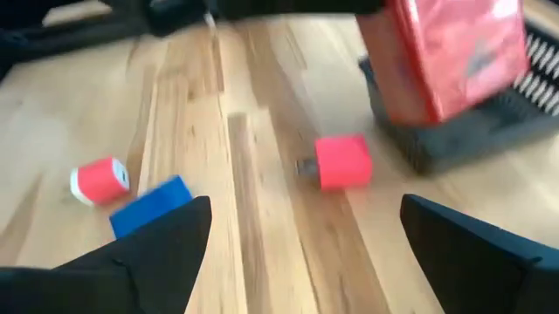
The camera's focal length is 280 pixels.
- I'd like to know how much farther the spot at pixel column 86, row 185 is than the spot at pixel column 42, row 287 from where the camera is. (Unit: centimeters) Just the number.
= 19.2
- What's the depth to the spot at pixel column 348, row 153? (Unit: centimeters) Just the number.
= 21.0
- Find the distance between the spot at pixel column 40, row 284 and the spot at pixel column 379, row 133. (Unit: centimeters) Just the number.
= 25.5
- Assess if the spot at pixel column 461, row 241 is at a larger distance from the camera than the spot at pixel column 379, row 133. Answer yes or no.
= no
